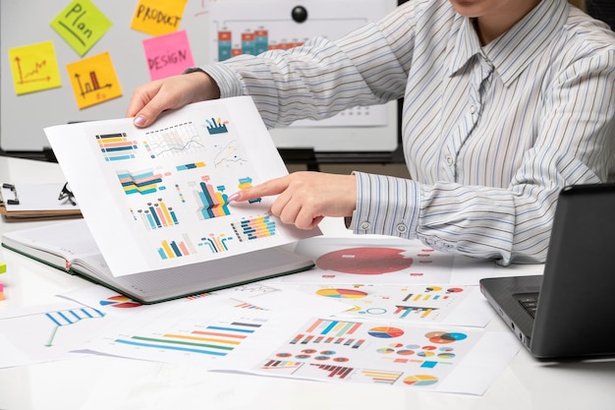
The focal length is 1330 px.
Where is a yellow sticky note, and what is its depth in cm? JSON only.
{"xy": [93, 80], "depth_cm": 238.1}
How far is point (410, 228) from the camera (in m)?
1.38
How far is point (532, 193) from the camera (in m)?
1.39
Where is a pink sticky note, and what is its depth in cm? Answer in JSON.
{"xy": [168, 54], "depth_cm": 234.8}
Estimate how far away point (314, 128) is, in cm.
235.5
